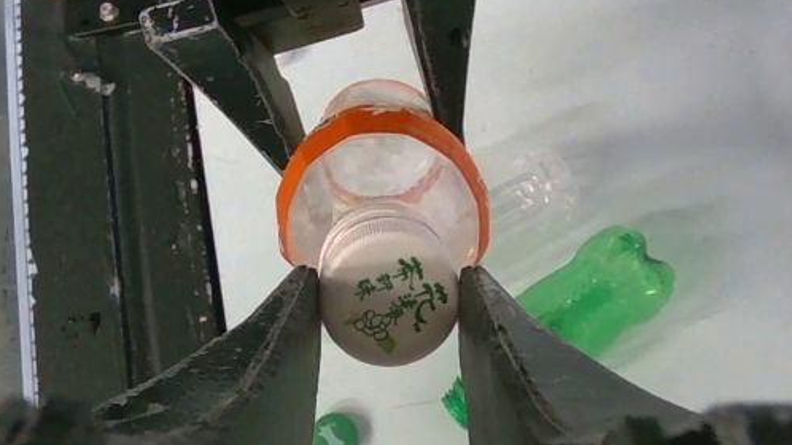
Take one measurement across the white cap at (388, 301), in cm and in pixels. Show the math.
Real size ≈ 3.3 cm
Edges: (388, 207), (388, 364)
Size in the image = 364 - 207 = 157 px
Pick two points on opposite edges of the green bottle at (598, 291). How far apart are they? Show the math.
Real size ≈ 5.3 cm
Edges: (572, 258), (629, 329)
Size in the image = √((629 - 572)² + (329 - 258)²) = 91 px
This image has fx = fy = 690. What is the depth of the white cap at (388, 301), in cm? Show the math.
Depth = focal length × real size / size in the image = 690 × 3.3 / 157 = 14.5 cm
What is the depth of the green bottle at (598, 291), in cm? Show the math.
Depth = focal length × real size / size in the image = 690 × 5.3 / 91 = 40.2 cm
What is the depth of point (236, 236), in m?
0.474
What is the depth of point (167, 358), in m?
0.447
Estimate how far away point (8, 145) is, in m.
0.492
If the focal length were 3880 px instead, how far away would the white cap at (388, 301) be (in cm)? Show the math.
Depth = focal length × real size / size in the image = 3880 × 3.3 / 157 = 81.6 cm
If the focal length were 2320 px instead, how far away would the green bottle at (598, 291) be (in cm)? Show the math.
Depth = focal length × real size / size in the image = 2320 × 5.3 / 91 = 135.1 cm
